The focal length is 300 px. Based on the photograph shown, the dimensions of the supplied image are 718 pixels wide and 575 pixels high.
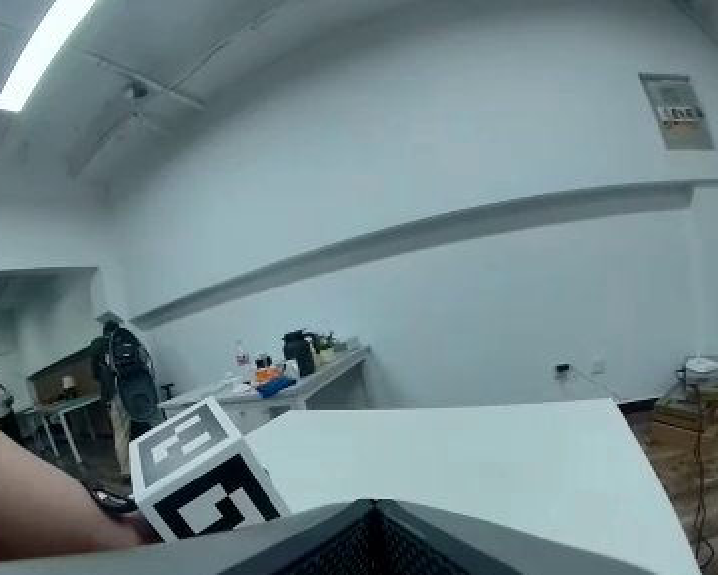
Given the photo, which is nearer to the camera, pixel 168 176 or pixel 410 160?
pixel 410 160

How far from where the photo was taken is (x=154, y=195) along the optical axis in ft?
8.50

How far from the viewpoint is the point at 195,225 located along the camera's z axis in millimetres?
2353

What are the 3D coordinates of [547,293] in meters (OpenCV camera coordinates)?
(1.037, -0.006, 1.496)

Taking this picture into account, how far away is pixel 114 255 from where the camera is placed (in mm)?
2925

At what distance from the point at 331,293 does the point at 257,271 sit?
1.898ft

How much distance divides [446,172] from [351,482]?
163.7cm

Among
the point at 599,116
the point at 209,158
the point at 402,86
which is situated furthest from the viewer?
the point at 209,158

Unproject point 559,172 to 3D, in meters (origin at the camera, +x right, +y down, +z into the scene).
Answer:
(1.021, -0.654, 1.397)

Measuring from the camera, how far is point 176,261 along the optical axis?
2465mm

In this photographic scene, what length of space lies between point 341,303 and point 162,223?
189.4cm

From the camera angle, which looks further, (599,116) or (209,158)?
(209,158)

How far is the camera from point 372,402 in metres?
1.88

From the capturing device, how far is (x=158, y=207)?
256.4 cm

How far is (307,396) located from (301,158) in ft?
5.01

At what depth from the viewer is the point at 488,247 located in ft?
5.33

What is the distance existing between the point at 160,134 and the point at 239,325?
6.641ft

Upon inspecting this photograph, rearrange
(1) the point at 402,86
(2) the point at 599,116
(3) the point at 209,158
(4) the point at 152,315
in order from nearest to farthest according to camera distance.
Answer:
(2) the point at 599,116
(1) the point at 402,86
(3) the point at 209,158
(4) the point at 152,315

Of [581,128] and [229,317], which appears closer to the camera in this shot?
[581,128]

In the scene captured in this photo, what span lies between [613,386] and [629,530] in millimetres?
1744

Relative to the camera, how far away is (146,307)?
268.3 cm

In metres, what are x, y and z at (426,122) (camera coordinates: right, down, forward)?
(0.364, -0.954, 1.664)

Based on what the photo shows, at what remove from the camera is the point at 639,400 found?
4.071 ft
